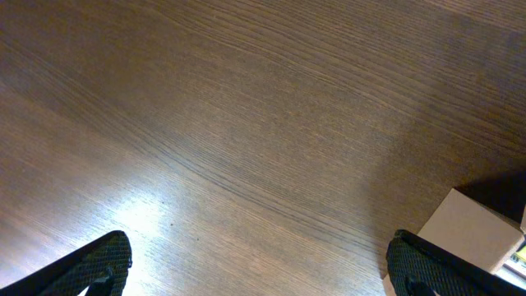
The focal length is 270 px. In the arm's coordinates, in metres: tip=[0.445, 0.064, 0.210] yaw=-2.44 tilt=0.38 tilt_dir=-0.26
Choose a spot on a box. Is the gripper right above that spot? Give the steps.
Box: at (466, 228)
Going straight down, the gripper lands at: (306, 150)
Offset right in the picture ≈ 0.144 m
Offset up in the picture ≈ -0.053 m
Picture right, in the arm's axes = (cos(yaw), sin(yaw)) = (cos(-2.44), sin(-2.44)) = (-0.764, -0.645)
Picture up, in the arm's axes = (-sin(yaw), cos(yaw)) = (0.645, -0.764)
Move = offset right * picture right + offset up * picture up = 0.144 * (-0.764, -0.645) + (-0.053) * (0.645, -0.764) = (-0.144, -0.052) m
New position = tip + move = (0.445, 0.064) + (-0.144, -0.052) = (0.301, 0.012) m
Distance to move = sqrt((-0.144)^2 + (-0.052)^2) = 0.153 m
Lined up (within 0.02 m)? 0.153 >= 0.02, so no
